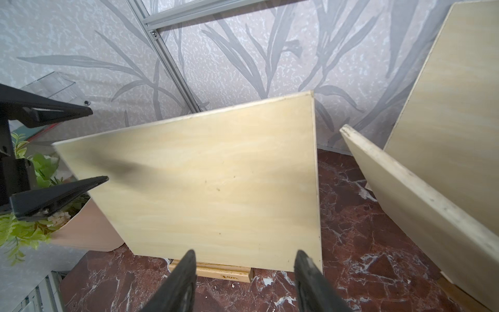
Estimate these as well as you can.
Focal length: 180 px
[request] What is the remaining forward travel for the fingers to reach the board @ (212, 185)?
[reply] 0.137m.
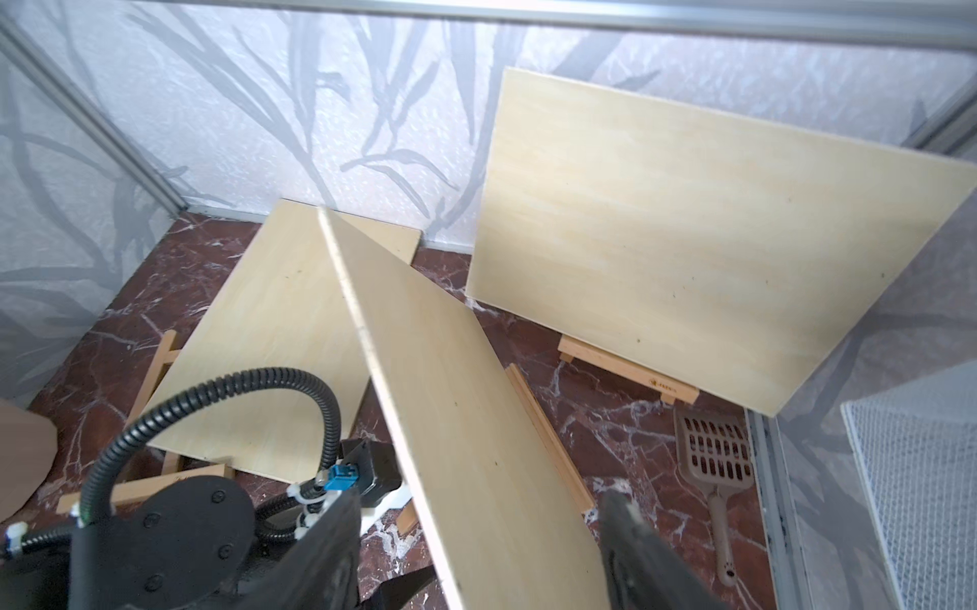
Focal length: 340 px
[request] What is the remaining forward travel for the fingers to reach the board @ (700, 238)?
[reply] 0.328m.
